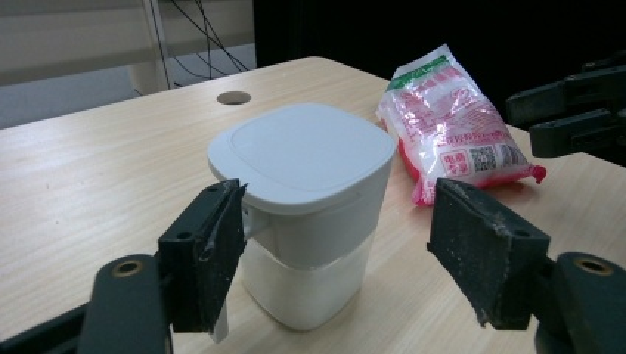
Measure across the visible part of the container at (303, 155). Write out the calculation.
True size ≈ 12.7 cm
Edge pixels: (287, 106), (345, 305)
Size in the image = √((345 − 287)² + (305 − 106)²) = 207 px
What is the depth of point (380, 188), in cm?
15.7
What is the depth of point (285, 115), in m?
0.18
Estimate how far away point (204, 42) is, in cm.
163.1
